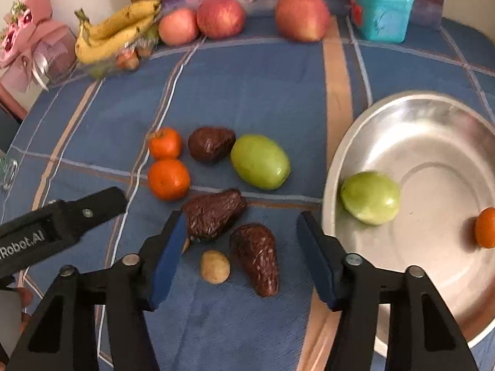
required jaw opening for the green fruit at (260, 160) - 0.048m
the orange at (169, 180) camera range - 0.187m
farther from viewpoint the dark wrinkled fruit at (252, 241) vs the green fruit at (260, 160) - The green fruit
